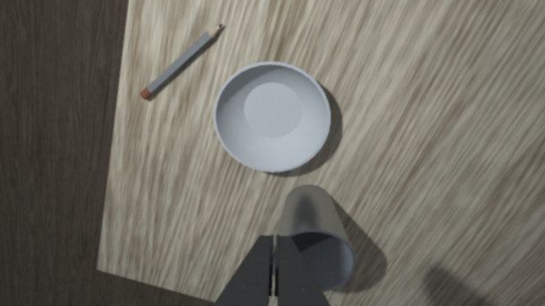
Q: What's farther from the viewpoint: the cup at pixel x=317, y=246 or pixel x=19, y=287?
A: pixel x=19, y=287
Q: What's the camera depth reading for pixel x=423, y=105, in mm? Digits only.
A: 380
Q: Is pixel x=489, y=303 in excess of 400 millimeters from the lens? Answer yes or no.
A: Yes.
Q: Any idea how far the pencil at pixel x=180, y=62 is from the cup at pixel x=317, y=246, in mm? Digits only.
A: 274
